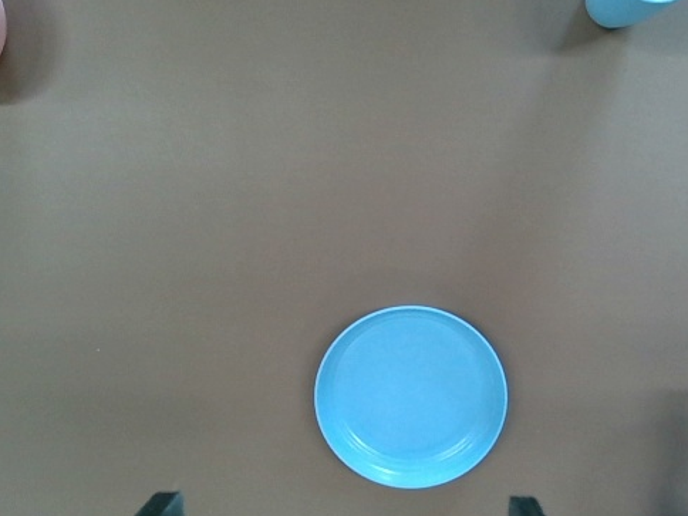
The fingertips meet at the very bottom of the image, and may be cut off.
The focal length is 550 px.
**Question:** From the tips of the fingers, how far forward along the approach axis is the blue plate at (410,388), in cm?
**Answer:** Roughly 41.5 centimetres.

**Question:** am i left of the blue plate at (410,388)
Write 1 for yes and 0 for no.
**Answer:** 1

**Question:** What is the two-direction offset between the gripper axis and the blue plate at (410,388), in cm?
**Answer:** Right by 3.9 centimetres, down by 7.3 centimetres.

